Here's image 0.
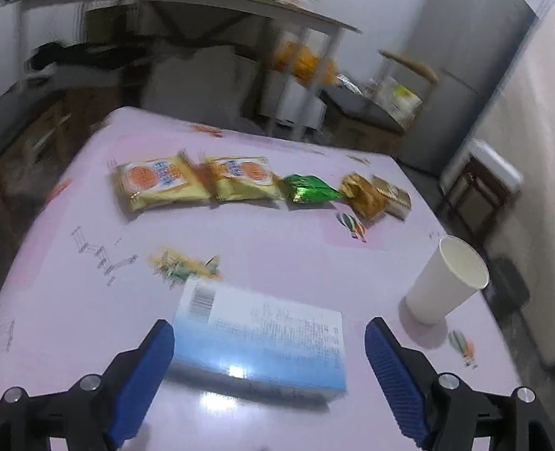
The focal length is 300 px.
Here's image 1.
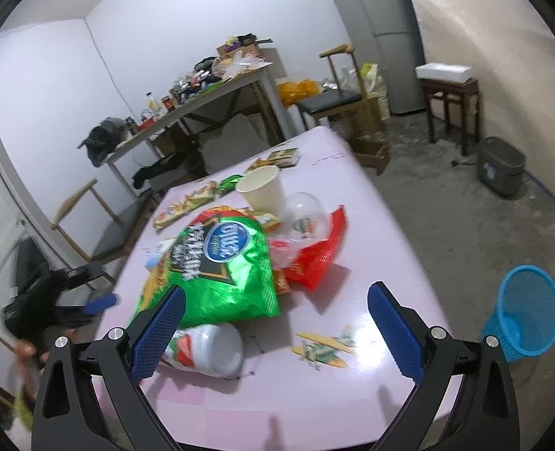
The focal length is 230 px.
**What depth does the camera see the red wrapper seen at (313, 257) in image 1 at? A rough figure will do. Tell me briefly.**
Approximately 255 mm.

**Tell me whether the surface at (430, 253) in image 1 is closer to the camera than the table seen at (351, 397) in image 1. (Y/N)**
N

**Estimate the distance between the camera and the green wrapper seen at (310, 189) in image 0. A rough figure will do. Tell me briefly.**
The depth is 378 mm.

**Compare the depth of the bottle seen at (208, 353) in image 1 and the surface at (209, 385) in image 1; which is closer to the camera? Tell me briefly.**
I'd say the bottle seen at (208, 353) in image 1.

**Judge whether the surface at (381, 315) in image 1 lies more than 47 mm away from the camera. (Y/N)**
Y

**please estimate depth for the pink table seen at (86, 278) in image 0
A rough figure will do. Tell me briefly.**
214 mm from the camera.

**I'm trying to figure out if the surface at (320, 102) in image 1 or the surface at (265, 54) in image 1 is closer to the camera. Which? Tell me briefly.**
That's the surface at (320, 102) in image 1.

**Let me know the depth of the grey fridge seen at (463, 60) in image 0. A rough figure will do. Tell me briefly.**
Its depth is about 1395 mm.

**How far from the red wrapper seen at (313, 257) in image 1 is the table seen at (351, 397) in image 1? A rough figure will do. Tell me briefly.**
159 mm

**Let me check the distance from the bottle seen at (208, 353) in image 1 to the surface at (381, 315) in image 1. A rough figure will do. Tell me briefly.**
Around 162 mm, point to point.

